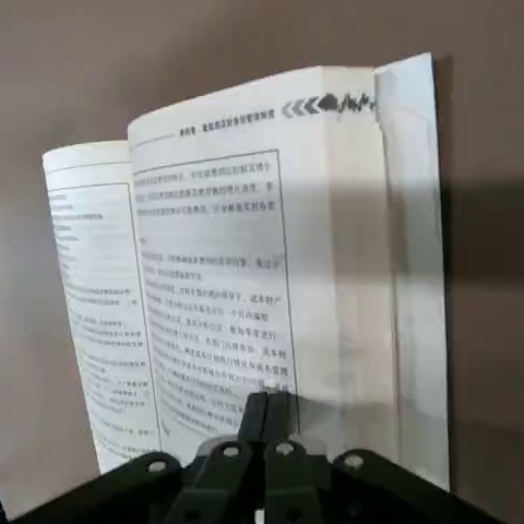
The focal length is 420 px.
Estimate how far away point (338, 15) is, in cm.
14.9
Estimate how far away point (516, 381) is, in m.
0.13
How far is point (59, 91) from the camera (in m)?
0.35
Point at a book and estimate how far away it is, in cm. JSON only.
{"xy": [229, 266], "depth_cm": 16.4}
